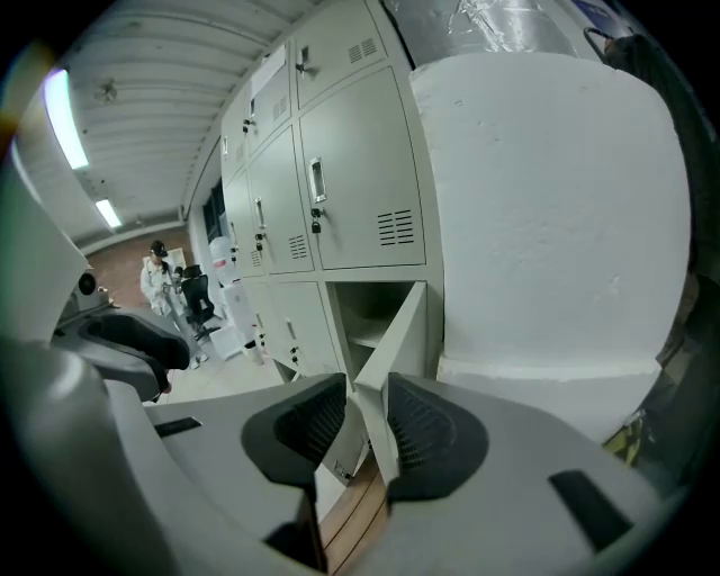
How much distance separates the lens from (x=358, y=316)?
0.660 meters

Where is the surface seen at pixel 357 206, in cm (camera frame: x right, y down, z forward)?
(-1.1, -17.9, 34.1)

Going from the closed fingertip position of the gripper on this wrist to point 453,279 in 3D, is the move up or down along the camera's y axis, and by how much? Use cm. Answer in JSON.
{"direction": "up", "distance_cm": 7.0}

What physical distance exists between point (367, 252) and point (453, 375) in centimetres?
30.0

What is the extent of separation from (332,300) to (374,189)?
312 millimetres

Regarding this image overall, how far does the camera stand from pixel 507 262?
0.196 m

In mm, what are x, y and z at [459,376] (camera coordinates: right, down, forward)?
(175, 156, 264)

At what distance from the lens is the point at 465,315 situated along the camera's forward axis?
254mm

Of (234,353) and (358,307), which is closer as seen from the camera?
(358,307)

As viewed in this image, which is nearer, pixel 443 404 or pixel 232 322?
pixel 443 404

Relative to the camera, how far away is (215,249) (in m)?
1.491

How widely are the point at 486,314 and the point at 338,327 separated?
39.8 cm

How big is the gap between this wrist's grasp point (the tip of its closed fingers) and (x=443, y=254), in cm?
22.6

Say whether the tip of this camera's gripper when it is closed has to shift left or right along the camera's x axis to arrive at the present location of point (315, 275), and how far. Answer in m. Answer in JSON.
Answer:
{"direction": "left", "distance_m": 0.127}

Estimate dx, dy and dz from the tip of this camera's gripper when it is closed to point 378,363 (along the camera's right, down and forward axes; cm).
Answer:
(2.0, 0.9, 2.9)

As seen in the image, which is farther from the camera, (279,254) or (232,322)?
(232,322)

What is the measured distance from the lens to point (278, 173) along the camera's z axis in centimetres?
42.7

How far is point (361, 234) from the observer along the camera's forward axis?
0.358 metres

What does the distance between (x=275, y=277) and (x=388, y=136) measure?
563mm

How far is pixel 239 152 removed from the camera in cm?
50.6

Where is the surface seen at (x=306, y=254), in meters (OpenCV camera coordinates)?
(-0.160, -0.101, 0.467)

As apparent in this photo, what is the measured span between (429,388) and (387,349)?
7.0 centimetres

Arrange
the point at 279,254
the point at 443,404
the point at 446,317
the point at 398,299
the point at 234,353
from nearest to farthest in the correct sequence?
the point at 443,404, the point at 446,317, the point at 279,254, the point at 398,299, the point at 234,353

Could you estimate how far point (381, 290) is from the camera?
84.9 centimetres

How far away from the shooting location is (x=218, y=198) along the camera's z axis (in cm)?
250.3

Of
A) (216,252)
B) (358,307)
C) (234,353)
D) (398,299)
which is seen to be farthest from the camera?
(234,353)

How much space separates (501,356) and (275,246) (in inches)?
26.46
